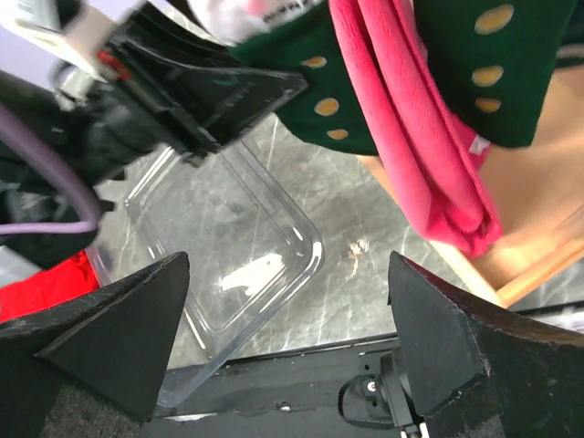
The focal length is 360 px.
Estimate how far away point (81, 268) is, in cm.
63.8
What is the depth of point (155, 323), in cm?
11.5
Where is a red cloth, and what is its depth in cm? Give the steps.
Location: (422, 141)
Edge pixels: (374, 140), (449, 111)
Span in pixels = sqrt((449 - 374)**2 + (140 - 111)**2) = 80 px
True span ~ 5.2 cm
Distance from the camera = focal length * true span / span in pixels = 360 * 5.2 / 80 = 23.4 cm
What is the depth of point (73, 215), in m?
0.282
